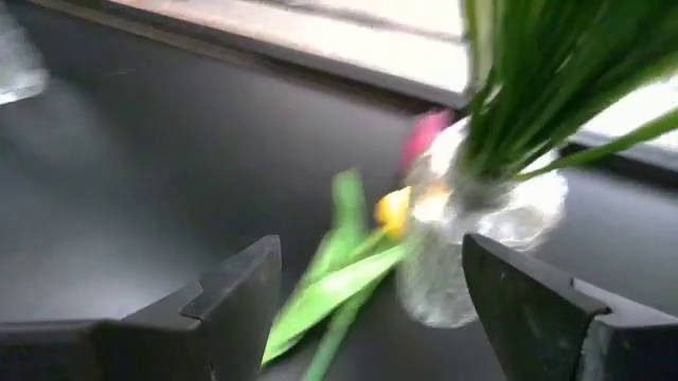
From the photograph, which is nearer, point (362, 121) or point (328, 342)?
point (328, 342)

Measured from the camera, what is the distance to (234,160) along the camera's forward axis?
28.7 cm

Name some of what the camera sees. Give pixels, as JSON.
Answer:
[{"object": "clear vase", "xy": [436, 256]}]

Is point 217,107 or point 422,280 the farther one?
point 217,107

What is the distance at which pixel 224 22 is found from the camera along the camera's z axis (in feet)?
1.229

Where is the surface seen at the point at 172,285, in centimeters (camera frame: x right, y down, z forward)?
(-11.9, 6.4, 23.4)

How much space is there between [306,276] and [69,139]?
0.918 feet

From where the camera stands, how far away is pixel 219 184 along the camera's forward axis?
27.6 centimetres

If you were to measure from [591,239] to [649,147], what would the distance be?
0.085m

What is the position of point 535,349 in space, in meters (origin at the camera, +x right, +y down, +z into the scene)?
(0.040, 0.034, 0.072)

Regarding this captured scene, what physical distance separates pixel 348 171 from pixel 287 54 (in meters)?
0.151

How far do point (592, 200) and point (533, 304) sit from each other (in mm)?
208

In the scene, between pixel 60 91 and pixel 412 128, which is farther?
pixel 60 91

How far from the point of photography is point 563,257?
0.708 feet

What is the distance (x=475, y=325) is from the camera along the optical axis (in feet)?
0.657

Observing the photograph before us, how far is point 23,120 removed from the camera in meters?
0.345

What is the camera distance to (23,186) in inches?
11.70

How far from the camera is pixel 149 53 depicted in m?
0.382
